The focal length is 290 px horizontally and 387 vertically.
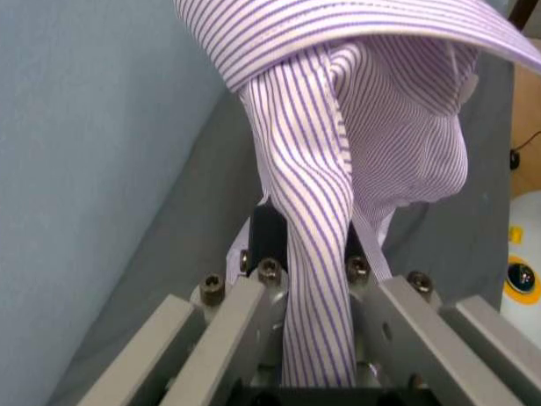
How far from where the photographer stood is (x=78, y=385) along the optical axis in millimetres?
417

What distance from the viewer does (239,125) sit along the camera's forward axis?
0.632m

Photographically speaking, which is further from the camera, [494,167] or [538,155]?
[538,155]

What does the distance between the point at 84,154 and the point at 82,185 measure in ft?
0.113

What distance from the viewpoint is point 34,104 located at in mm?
332

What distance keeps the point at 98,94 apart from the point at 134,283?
0.770 ft

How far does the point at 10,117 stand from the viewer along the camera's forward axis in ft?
1.029

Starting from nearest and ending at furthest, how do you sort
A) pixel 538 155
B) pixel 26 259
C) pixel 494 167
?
pixel 26 259, pixel 494 167, pixel 538 155

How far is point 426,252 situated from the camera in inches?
17.82

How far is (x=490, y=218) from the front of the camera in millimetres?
470

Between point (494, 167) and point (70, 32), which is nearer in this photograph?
point (70, 32)

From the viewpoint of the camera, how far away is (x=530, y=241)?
62.2 cm

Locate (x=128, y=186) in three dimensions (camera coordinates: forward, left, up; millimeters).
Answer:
(476, 240, 21)

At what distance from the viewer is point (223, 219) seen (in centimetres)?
52.1

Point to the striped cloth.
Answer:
(320,211)

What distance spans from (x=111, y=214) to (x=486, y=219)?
2.020 feet

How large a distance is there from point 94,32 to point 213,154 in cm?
26.7

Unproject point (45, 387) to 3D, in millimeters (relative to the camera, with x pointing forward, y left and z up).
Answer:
(404, 327, -200)
